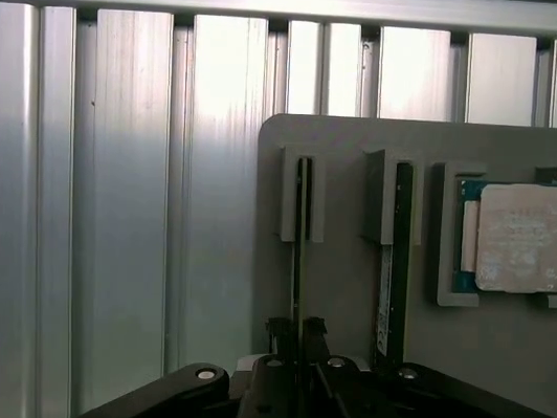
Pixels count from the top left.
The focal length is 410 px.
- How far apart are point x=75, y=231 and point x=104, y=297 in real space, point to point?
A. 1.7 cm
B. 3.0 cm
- B
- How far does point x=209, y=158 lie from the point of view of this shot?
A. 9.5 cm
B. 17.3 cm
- B
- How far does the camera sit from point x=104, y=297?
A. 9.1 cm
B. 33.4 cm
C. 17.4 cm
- C
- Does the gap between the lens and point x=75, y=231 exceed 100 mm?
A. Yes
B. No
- A
